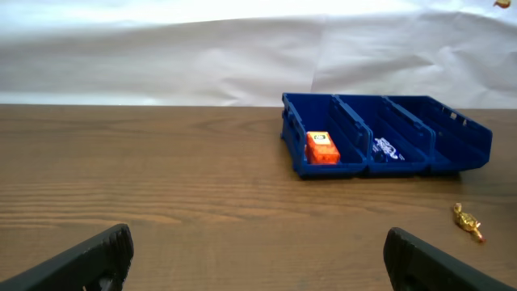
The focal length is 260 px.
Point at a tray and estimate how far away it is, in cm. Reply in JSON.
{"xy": [404, 168], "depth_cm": 39.8}
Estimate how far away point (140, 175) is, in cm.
39.2
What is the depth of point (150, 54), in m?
0.547
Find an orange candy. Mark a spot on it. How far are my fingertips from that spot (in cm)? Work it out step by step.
Where the fingertips would meet: pixel (253, 243), depth ≈ 9.6 cm
Orange candy: pixel (322, 147), depth ≈ 39.8 cm
Forward = object depth - fingertip depth = 39.8 - 9.6 = 30.2 cm
Right of the fingertips ≈ 10.6 cm
Down from the fingertips ≈ -3.4 cm
Distance = sqrt(forward^2 + right^2 + down^2) = sqrt(30.2^2 + 10.6^2 + (-3.4)^2) = 32.2 cm
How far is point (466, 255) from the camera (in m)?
0.299
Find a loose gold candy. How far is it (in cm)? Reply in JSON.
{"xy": [468, 221], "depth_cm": 32.9}
